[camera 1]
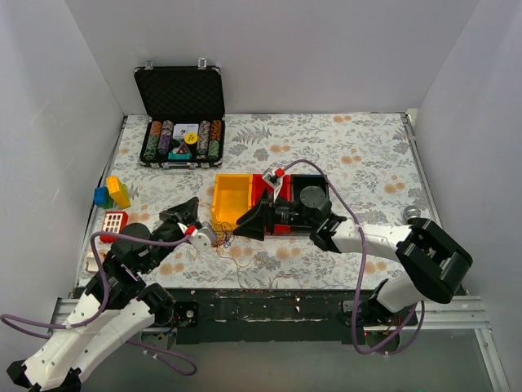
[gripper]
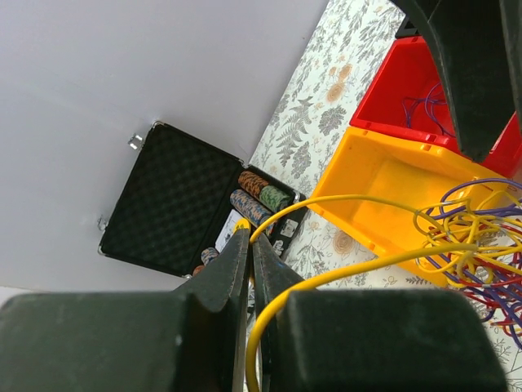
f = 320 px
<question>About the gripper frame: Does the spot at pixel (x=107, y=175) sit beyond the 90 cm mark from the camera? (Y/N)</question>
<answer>N</answer>
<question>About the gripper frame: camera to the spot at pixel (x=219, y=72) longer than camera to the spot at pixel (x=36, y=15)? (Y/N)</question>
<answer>Y</answer>
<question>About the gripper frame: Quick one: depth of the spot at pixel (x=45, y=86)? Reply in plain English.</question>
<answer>About 54.8 cm from the camera.</answer>
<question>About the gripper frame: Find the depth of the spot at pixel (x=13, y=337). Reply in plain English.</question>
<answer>3.1 cm from the camera.</answer>
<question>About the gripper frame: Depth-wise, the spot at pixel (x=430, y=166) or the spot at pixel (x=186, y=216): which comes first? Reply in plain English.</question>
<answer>The nearer one is the spot at pixel (x=430, y=166).</answer>
